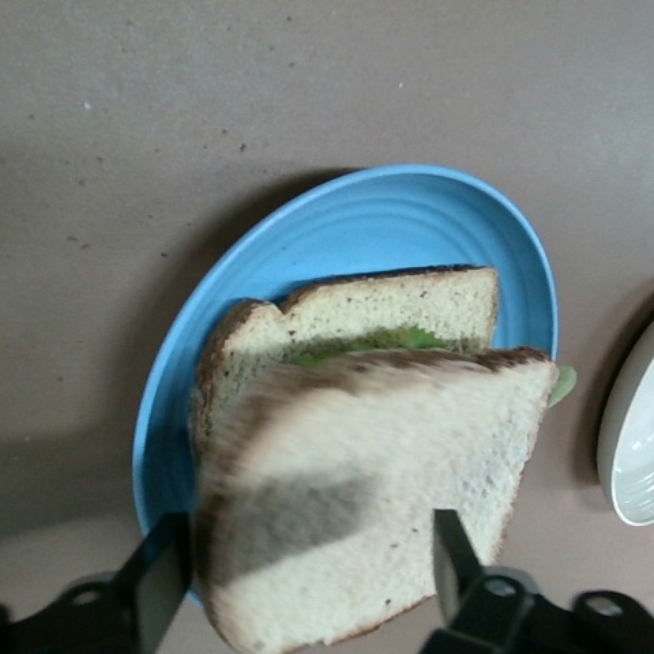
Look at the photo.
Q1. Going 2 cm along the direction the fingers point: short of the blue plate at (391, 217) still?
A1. Yes.

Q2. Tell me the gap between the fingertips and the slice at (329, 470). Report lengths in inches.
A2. 0.9

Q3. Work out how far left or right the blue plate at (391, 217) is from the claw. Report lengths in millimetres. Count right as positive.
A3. +28

